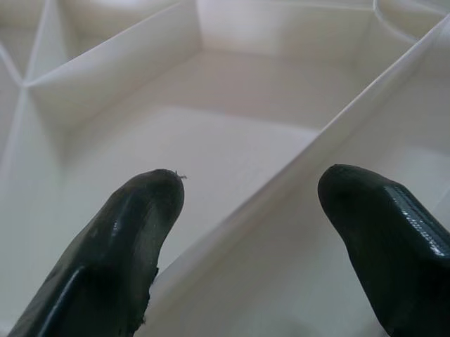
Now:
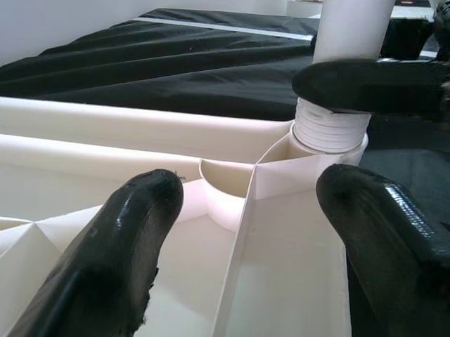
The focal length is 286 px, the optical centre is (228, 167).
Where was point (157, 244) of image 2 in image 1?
on the gripper
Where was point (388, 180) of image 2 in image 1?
on the gripper
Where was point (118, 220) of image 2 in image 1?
on the gripper
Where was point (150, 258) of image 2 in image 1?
on the gripper
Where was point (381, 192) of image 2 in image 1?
on the gripper
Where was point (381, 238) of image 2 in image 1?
on the gripper
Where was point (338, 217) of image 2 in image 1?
on the gripper
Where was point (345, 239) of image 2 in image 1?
on the gripper
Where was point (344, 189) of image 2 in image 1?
on the gripper
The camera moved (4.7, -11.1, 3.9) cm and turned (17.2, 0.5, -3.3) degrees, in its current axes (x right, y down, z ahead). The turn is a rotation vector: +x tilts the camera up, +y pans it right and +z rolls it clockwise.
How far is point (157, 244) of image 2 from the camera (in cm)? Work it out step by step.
Same point in image 1: it moves with the camera, so can't triangulate
Depth by eye ≈ 7.8 cm
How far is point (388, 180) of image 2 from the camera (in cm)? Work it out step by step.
Same point in image 1: it moves with the camera, so can't triangulate
Depth by eye ≈ 8.6 cm
